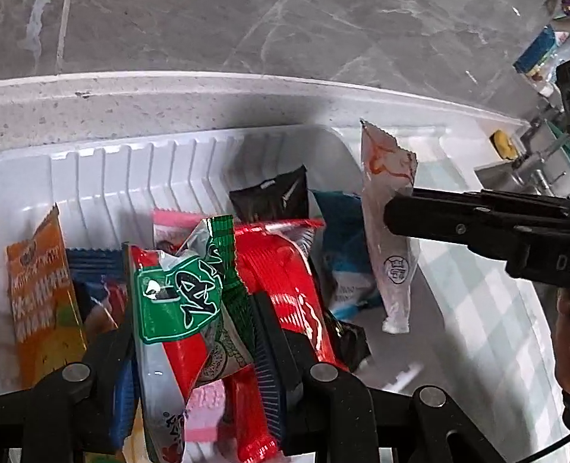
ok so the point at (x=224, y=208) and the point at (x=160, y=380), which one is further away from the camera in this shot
point at (x=224, y=208)

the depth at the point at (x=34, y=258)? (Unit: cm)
13.6

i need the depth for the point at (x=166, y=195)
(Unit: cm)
22.0

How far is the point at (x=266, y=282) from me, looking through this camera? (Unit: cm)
15.4

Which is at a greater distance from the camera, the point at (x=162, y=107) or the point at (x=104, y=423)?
point at (x=162, y=107)

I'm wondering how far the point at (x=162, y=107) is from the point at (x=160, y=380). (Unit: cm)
16.5

